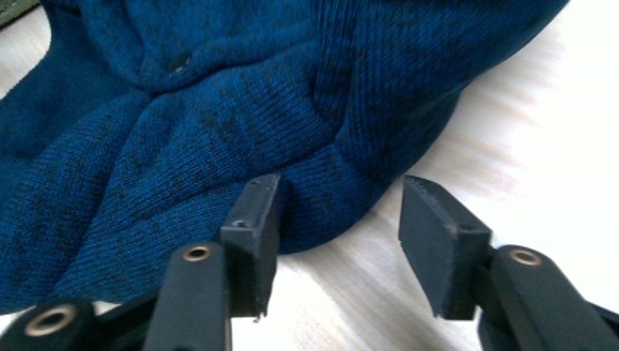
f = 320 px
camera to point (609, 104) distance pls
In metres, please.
0.126m
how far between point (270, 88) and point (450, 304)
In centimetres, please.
8.5cm
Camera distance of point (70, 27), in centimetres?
21.0cm
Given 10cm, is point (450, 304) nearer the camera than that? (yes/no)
Yes
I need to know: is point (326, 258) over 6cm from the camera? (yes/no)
Yes
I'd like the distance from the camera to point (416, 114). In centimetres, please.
9.1cm
